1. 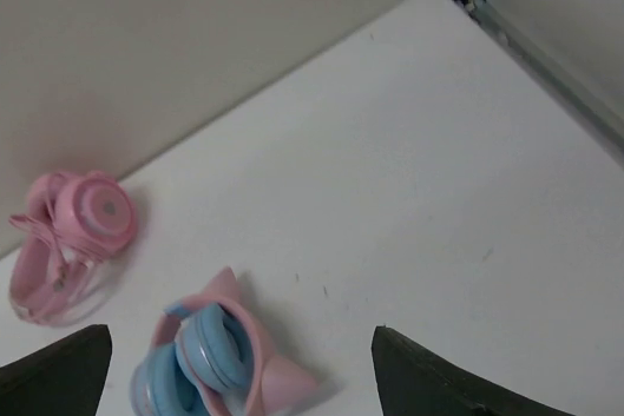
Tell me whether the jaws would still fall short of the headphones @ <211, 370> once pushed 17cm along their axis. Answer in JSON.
{"answer": false}
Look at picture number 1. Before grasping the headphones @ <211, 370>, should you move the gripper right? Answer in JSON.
{"answer": false}
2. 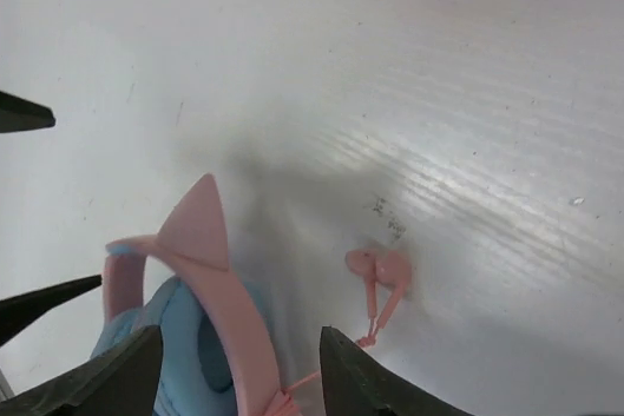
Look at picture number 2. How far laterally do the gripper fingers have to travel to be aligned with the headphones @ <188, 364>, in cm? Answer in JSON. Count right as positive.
{"right_cm": -2.8}
